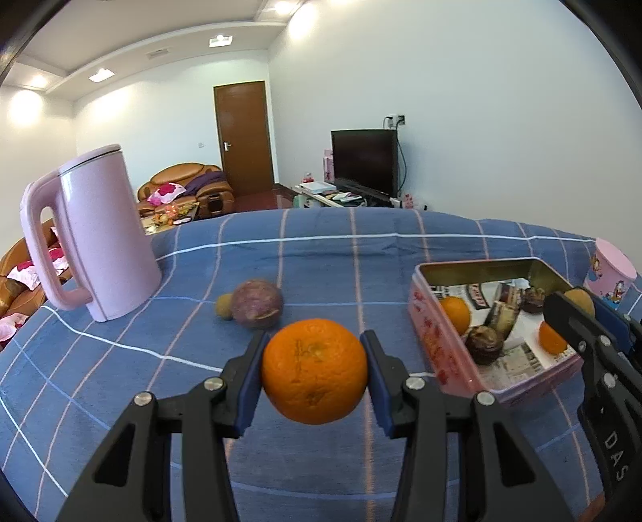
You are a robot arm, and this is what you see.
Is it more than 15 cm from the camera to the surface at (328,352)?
no
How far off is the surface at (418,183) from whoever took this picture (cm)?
around 139.7 cm
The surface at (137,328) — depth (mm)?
around 229 mm
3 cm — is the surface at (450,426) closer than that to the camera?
no
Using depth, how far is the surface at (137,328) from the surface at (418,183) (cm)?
around 159.7 cm
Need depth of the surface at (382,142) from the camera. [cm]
around 137.0 cm
